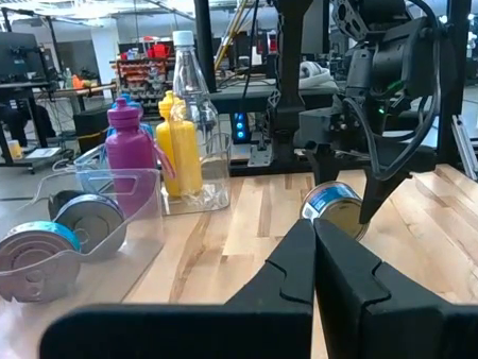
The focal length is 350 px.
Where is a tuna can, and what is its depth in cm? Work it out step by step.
Location: (39, 238)
Edges: (32, 222), (32, 301)
Size in the image = 301 − 222 = 79 px
True size ≈ 8.8 cm
Depth = focal length × true size / size in the image = 350 × 8.8 / 79 = 39.0 cm
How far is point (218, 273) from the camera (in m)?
0.42
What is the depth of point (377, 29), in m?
0.38
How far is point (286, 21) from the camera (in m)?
0.62
